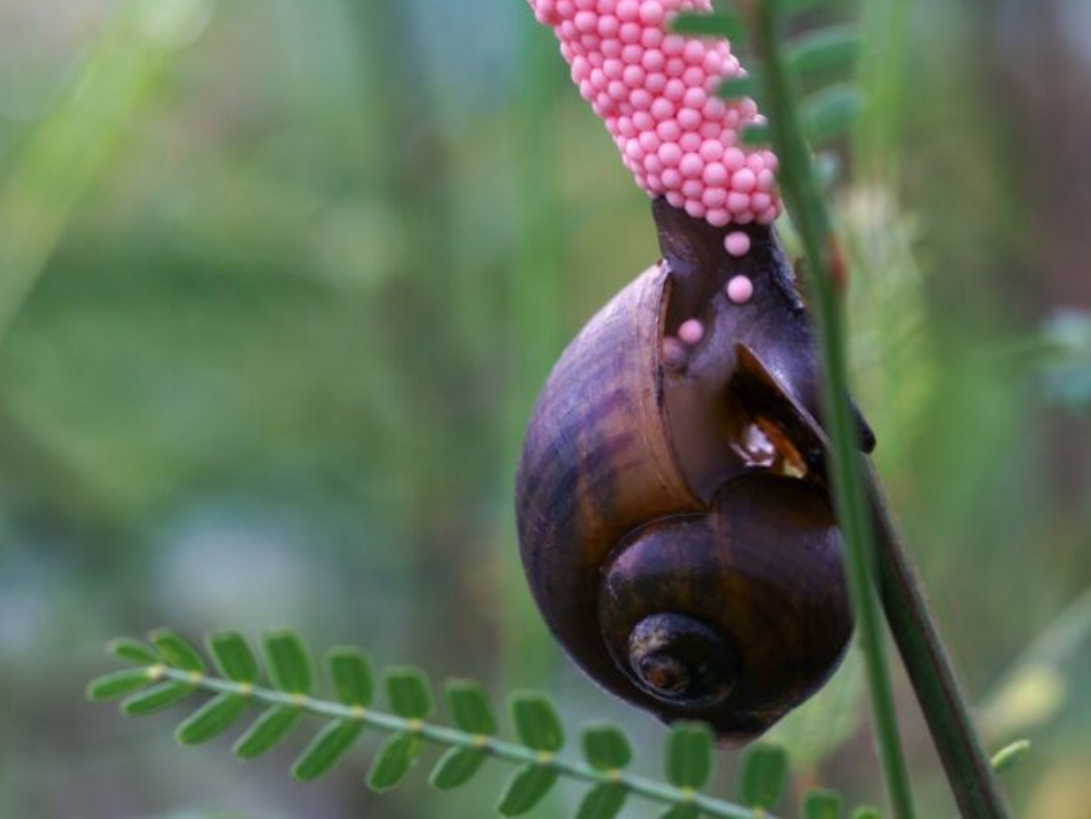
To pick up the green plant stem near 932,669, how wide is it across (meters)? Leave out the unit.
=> 0.004
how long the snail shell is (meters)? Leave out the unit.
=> 0.054
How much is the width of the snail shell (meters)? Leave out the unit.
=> 0.038
